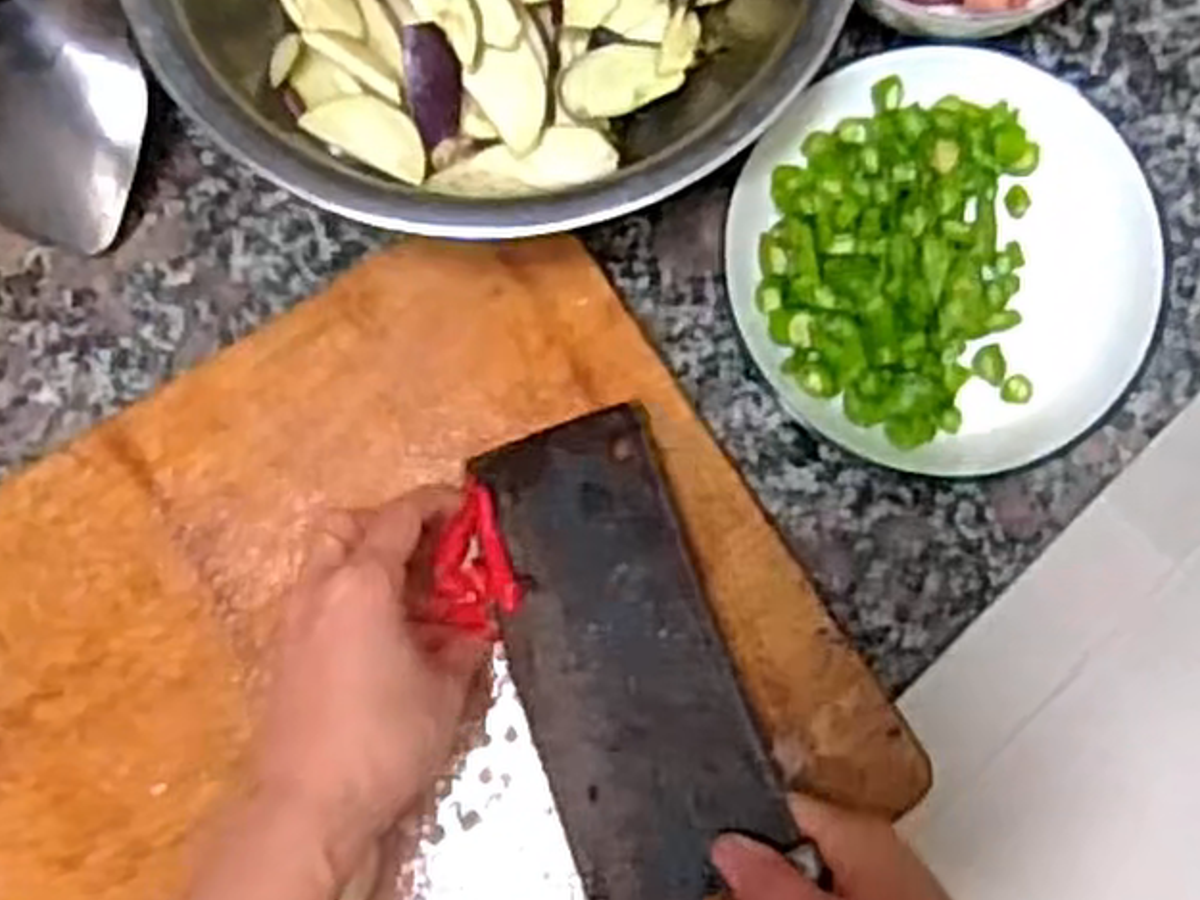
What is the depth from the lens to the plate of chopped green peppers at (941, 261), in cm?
56.2
